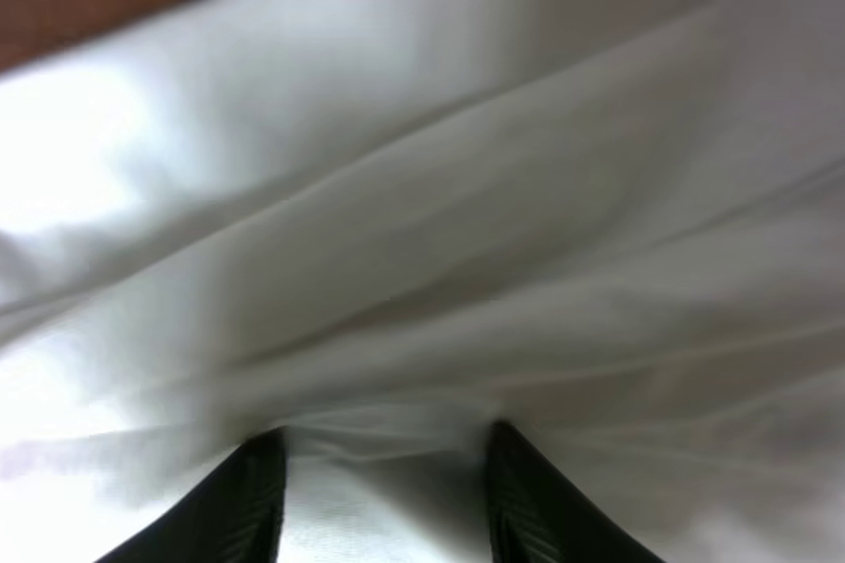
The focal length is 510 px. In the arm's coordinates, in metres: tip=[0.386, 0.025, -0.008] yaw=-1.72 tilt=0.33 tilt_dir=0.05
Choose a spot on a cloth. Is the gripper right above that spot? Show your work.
Cloth: pixel (377, 221)
Where the gripper would land: (385, 456)
Gap right in the picture ≈ -0.002 m
Gap up in the picture ≈ 0.045 m
Picture right, in the arm's axes = (cos(yaw), sin(yaw)) = (cos(-1.72), sin(-1.72)) = (-0.149, -0.989)
Picture up, in the arm's axes = (-sin(yaw), cos(yaw)) = (0.989, -0.149)
Move = gap right × picture right + gap up × picture up = -0.002 × (-0.149, -0.989) + 0.045 × (0.989, -0.149) = (0.045, -0.005) m
New position = tip + move = (0.386, 0.025) + (0.045, -0.005) = (0.431, 0.020) m
Length of the move = √(0.045² + (-0.005)²) = 0.045 m
Lined up (within 0.02 m)? 0.045 ≥ 0.02, so no
